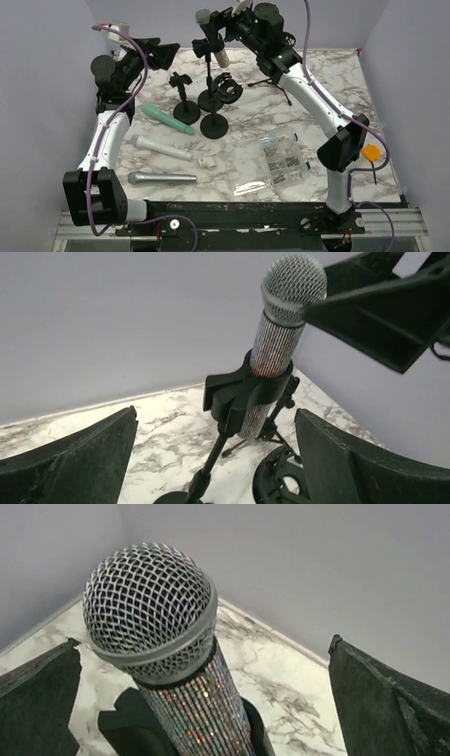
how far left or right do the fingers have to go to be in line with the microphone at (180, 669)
0.9 cm to the left

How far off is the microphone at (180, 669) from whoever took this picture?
About 15.4 cm

